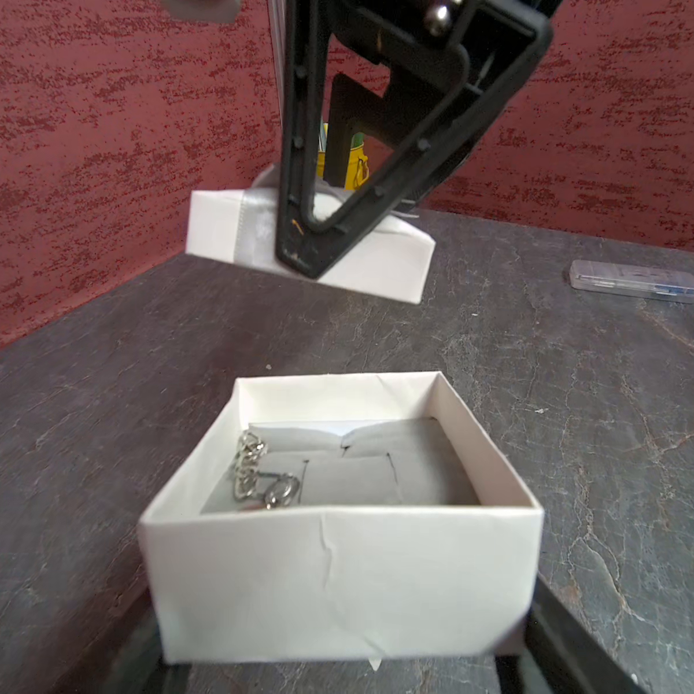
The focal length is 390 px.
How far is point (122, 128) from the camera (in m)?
0.502
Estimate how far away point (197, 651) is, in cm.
7.1
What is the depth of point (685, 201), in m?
0.543
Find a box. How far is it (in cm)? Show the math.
Pixel: (339, 576)
Edges: (138, 524), (544, 516)
Apparent size = √((544 - 138)² + (524 - 516)²) = 406 px
Actual size ≈ 7.0 cm
Distance from the camera = focal length × actual size / apparent size = 390 × 7.0 / 406 = 6.7 cm
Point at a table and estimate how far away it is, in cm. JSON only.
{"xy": [632, 421], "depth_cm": 31.5}
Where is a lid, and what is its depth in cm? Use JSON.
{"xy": [224, 231], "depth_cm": 12.9}
